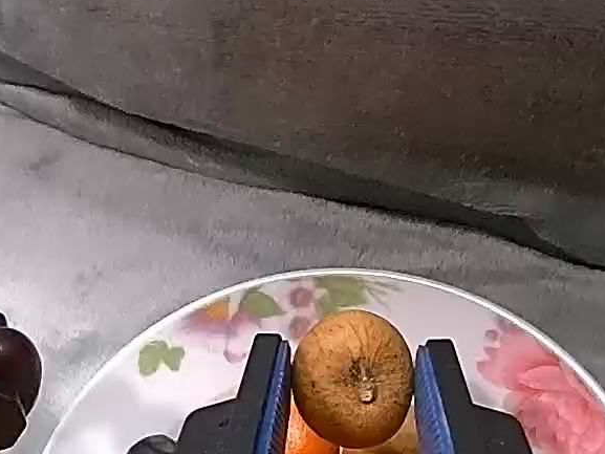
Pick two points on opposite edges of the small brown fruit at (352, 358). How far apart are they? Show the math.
Actual span: about 2.7 cm
Endpoints: (352, 308), (352, 448)
Span in the image = 448 - 308 = 140 px
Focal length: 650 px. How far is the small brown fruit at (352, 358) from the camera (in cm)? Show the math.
Distance from the camera = focal length * actual span / span in the image = 650 * 2.7 / 140 = 12.5 cm
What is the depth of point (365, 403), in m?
0.115
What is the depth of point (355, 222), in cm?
23.3
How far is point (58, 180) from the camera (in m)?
0.290
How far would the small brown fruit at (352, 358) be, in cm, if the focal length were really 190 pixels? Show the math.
Distance from the camera = focal length * actual span / span in the image = 190 * 2.7 / 140 = 3.7 cm
